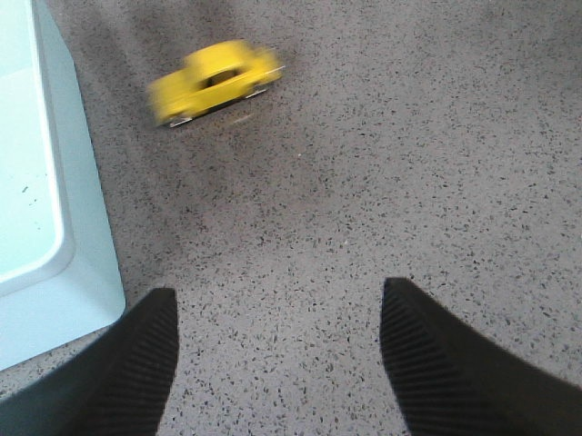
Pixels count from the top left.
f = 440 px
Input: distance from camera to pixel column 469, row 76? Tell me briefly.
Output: The estimated depth of pixel column 469, row 76 from the camera is 39 centimeters.
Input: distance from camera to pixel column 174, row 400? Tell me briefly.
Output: The estimated depth of pixel column 174, row 400 from the camera is 27 centimeters.
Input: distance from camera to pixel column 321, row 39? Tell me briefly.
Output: The estimated depth of pixel column 321, row 39 from the camera is 43 centimeters.
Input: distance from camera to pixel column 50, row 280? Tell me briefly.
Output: The estimated depth of pixel column 50, row 280 from the camera is 22 centimeters.
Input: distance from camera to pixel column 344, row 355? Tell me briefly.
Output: The estimated depth of pixel column 344, row 355 from the camera is 27 centimeters.
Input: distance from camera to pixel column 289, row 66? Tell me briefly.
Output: The estimated depth of pixel column 289, row 66 from the camera is 42 centimeters.
